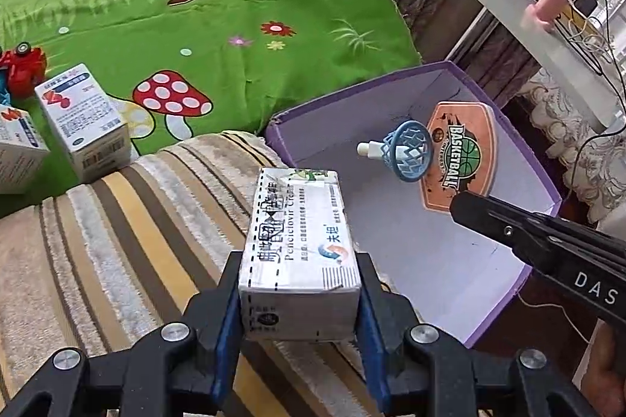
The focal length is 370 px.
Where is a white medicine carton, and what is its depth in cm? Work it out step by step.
Position in the image: (299, 261)
Edge pixels: (243, 253), (355, 256)
Size in pixels = √((355 - 243)² + (256 - 253)²) = 112 px
Actual size ≈ 3.3 cm
Depth = focal length · actual size / size in pixels = 370 · 3.3 / 112 = 10.9 cm
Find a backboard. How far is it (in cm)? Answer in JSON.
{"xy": [461, 155], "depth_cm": 19.2}
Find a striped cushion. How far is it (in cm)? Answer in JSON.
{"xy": [63, 291], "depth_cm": 11.7}
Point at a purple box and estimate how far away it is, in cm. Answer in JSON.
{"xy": [533, 182], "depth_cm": 41.4}
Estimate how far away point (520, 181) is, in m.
0.430
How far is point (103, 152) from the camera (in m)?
0.206
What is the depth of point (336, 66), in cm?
36.7
